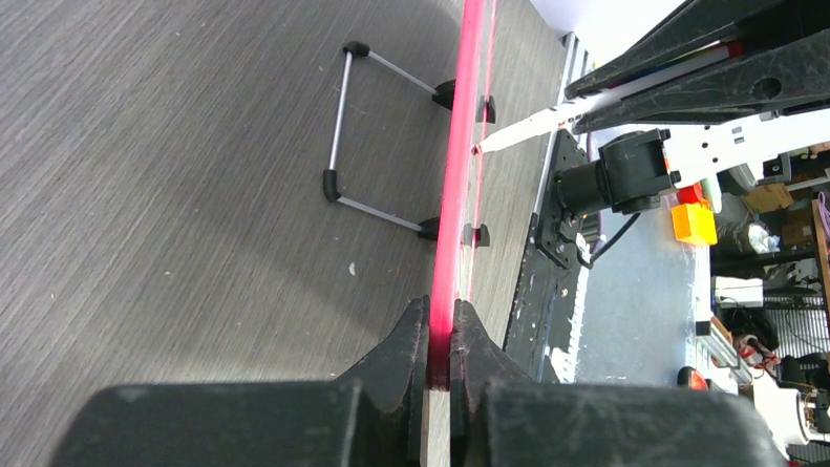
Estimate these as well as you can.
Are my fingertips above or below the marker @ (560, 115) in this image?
below
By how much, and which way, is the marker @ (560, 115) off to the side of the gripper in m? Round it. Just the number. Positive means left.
-0.06
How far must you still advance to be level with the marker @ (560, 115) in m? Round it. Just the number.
0.10
